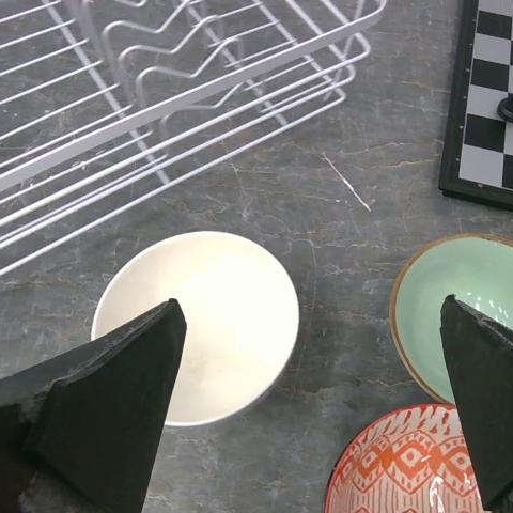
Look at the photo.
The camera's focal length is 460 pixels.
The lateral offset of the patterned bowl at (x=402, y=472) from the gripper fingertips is 2.1 inches right.
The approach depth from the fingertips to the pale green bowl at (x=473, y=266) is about 4.3 inches.
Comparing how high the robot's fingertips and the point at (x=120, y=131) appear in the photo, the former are lower.
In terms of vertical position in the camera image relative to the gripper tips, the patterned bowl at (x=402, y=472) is further down.
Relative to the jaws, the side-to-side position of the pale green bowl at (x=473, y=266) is 4.2 inches right.
